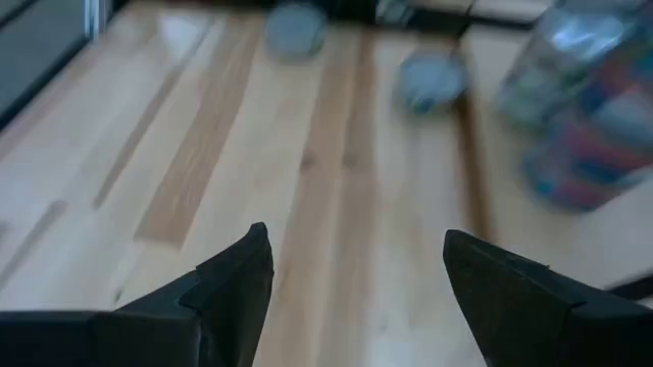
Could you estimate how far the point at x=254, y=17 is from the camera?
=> 52.2 centimetres.
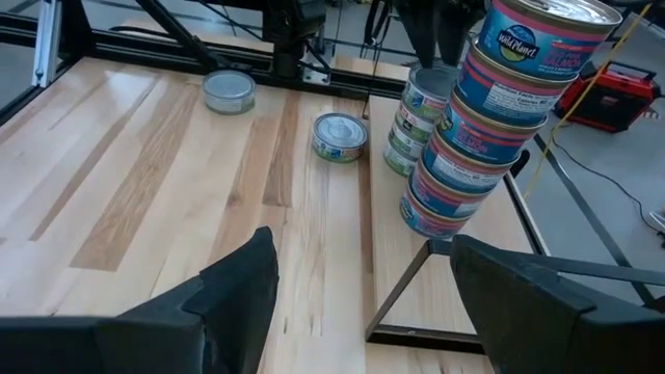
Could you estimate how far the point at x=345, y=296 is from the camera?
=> 37.5 centimetres.
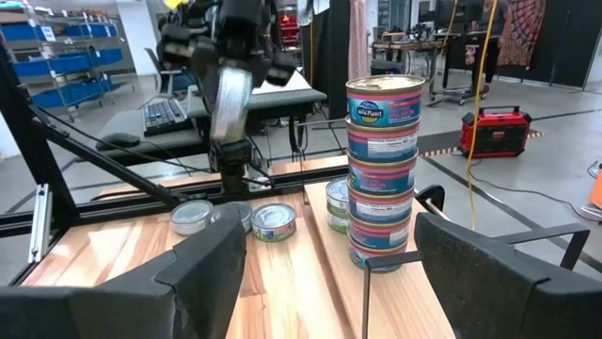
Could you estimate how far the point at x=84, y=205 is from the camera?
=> 69.6 centimetres.
